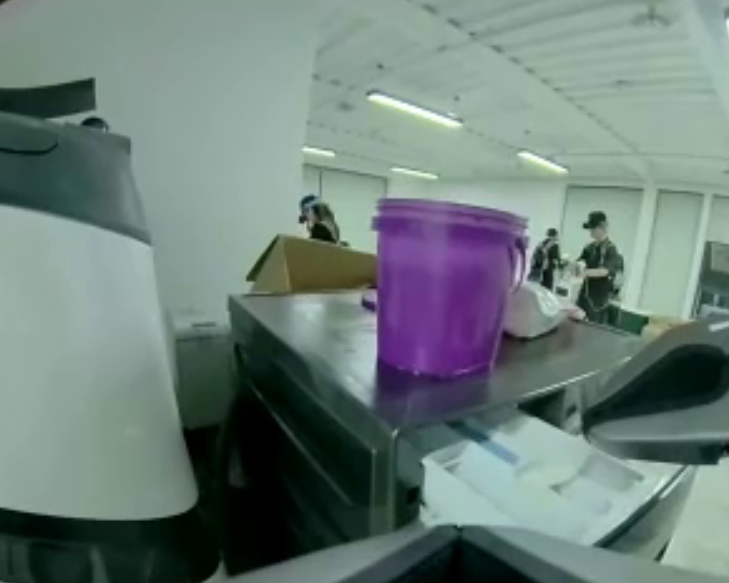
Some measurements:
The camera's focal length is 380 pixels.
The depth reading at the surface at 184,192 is 1.45 m.
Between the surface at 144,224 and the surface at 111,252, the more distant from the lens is the surface at 144,224.
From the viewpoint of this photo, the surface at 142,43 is 1.22 m away.
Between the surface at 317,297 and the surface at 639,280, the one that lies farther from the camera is the surface at 639,280.
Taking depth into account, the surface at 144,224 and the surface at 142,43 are 1.34 m apart.
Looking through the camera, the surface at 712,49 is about 1.51 m away.
